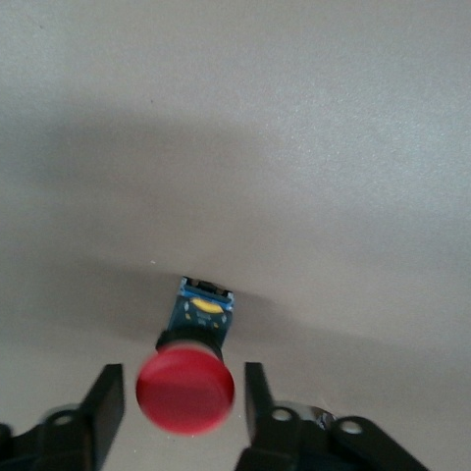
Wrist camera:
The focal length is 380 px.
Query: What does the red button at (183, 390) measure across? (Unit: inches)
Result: It measures about 1.5 in.
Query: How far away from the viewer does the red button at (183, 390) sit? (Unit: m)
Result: Looks like 0.142 m.
